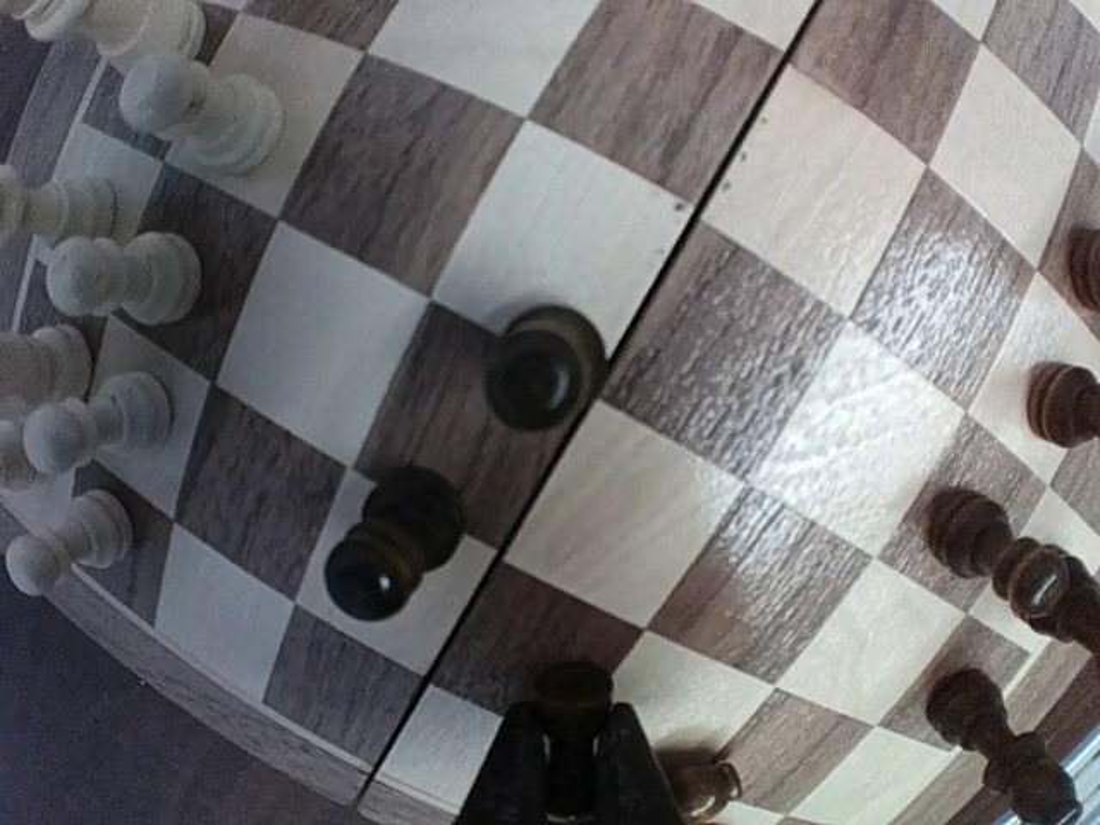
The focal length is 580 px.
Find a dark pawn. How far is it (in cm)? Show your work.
Pixel: (409, 531)
Opposite edges: (363, 515), (423, 573)
Size in the image = sqrt((423 - 363)^2 + (573 - 515)^2) = 83 px
Physical size: about 1.1 cm
Depth = focal length * physical size / size in the image = 580 * 1.1 / 83 = 7.7 cm
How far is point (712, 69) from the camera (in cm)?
7.4
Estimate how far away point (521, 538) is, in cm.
9.2
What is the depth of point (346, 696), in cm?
10.1
